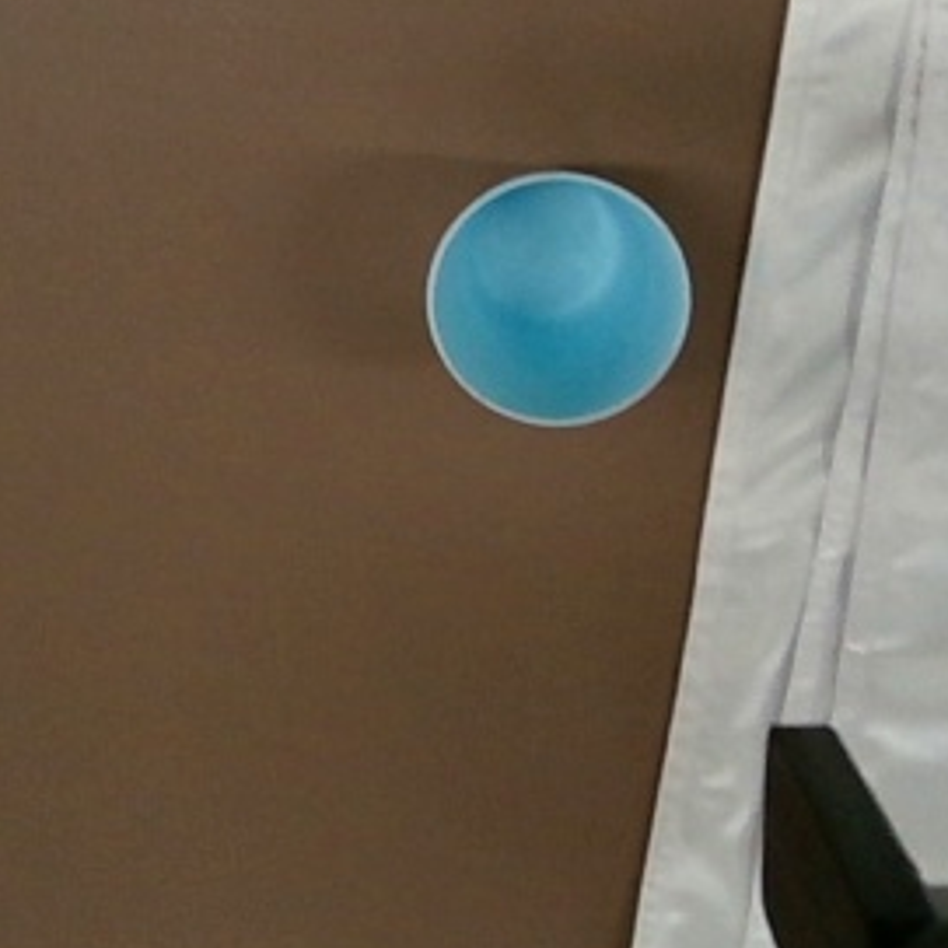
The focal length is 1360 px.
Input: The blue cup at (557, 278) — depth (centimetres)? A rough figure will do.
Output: ~48 cm
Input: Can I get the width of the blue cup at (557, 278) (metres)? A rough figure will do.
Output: ~0.08 m
